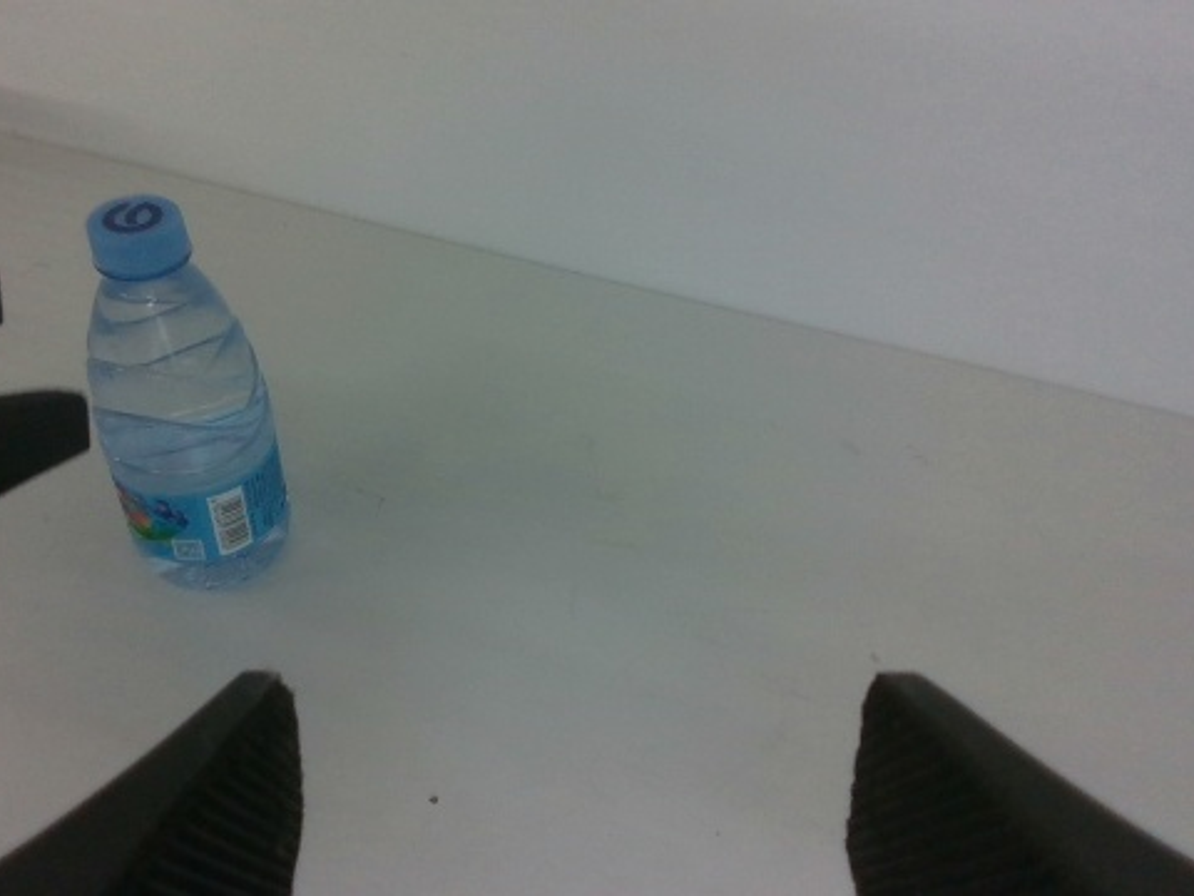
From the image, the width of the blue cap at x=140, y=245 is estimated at 2.9cm.
